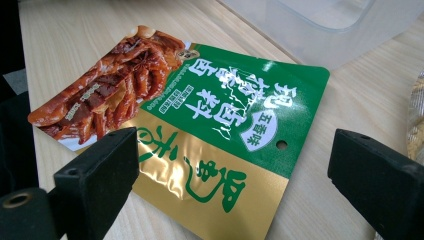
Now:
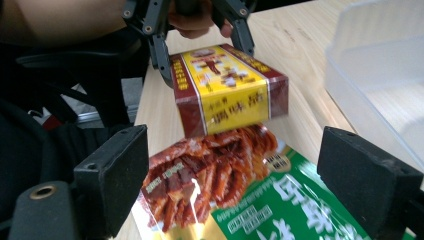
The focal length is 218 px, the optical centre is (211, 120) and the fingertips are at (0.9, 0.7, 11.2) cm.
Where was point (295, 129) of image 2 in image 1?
[197, 31]
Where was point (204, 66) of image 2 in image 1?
out of view
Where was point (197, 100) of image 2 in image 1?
out of view
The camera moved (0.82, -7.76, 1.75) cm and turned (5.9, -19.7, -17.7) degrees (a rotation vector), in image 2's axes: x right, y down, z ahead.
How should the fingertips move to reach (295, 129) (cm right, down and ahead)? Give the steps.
In image 1: (197, 31)
Lens distortion: small
Without the rotation = (197, 31) rotated by (-5.9, 19.7, 17.7) degrees = (297, 63)
Parallax in y = 63 - 129 = -66 px
Pixels from centre = 63 - 120 = -57 px
Depth = (focal length * move down - pixels from centre * move ahead) / parallax = (218 * (-7.76) - (-57) * 1.75) / (-66) = (-1691.68 - (-99.75)) / (-66) = -1591.93 / (-66) = 24.1 cm
Right of the camera = (x - centre x) * depth / focal length = (295 - 211) * 24.1 / 218 = 9.3 cm
Down from the camera = (y - centre y) * depth / focal length = (129 - 120) * 24.1 / 218 = 1.0 cm
Offset = (right, down, depth) - fingertips = (9.3, 1.0, 24.1) - (0.9, 0.7, 11.2) = (8.4, 0.3, 12.9) cm
If I closed now, would that point be between the fingertips? no
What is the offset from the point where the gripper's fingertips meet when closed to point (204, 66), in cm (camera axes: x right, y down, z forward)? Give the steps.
In image 1: out of view, so can't triangulate
Depth ≈ 15.0 cm
Right of the camera = (x - centre x) * depth / focal length = (204 - 211) * 15.0 / 218 = -0.5 cm
Down from the camera = (y - centre y) * depth / focal length = (66 - 120) * 15.0 / 218 = -3.7 cm
Offset = (right, down, depth) - fingertips = (-0.5, -3.7, 15.0) - (0.9, 0.7, 11.2) = (-1.4, -4.4, 3.8) cm
If I closed now, would that point be between the fingertips? no
